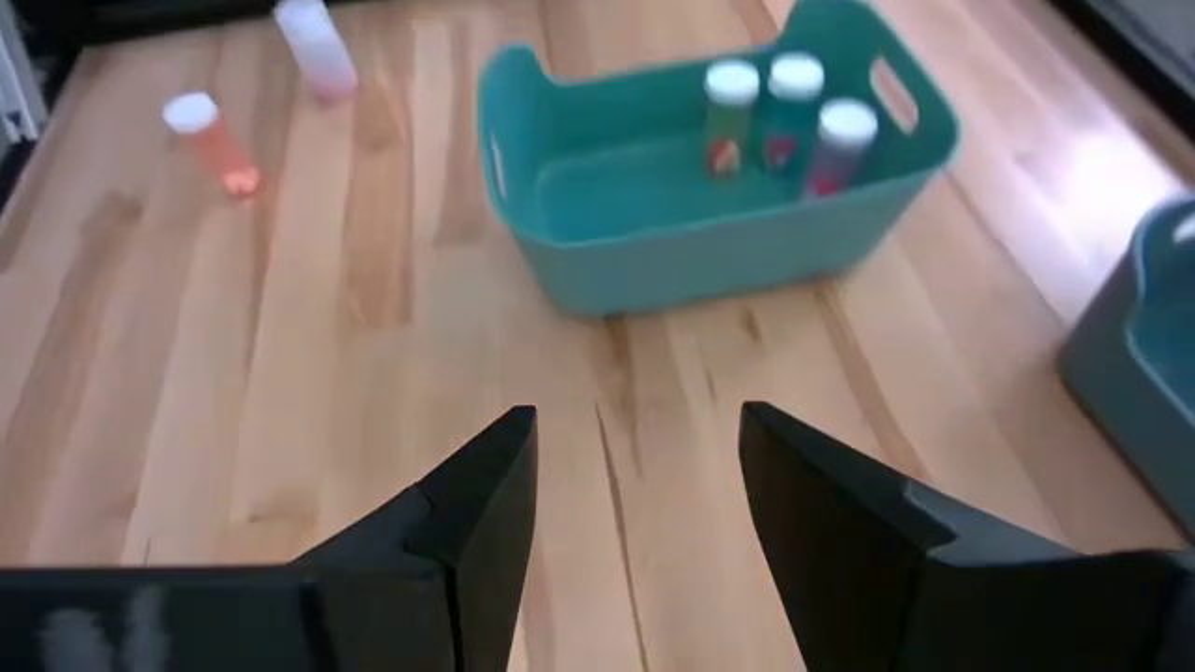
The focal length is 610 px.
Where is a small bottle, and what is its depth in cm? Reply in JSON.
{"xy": [732, 75], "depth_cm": 30.8}
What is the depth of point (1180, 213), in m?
0.225
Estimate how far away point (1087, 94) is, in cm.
35.8
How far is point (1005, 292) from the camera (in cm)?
29.3
